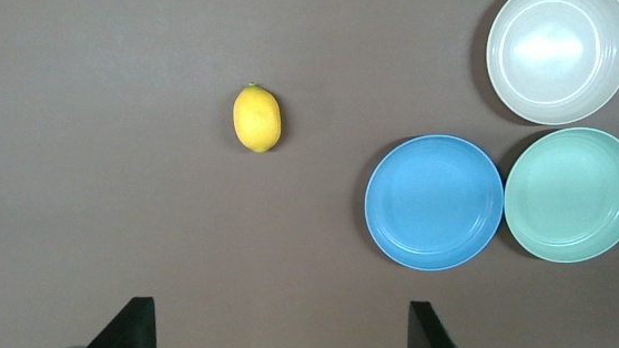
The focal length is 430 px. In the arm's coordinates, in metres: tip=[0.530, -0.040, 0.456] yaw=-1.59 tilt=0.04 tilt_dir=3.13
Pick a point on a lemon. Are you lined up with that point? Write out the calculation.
Lemon: pixel (255, 111)
Where the gripper would land: (302, 163)
Error right in the picture ≈ -0.057 m
Error up in the picture ≈ 0.076 m
Picture right, in the arm's axes = (cos(yaw), sin(yaw)) = (cos(-1.59), sin(-1.59)) = (-0.019, -1.000)
Picture up, in the arm's axes = (-sin(yaw), cos(yaw)) = (1.000, -0.019)
Move = error right × picture right + error up × picture up = -0.057 × (-0.019, -1.000) + 0.076 × (1.000, -0.019) = (0.077, 0.056) m
Goal = tip + move = (0.530, -0.040) + (0.077, 0.056) = (0.607, 0.016) m
Distance to move = √(0.077² + 0.056²) = 0.095 m
Lined up (within 0.02 m)? 0.095 ≥ 0.02, so no
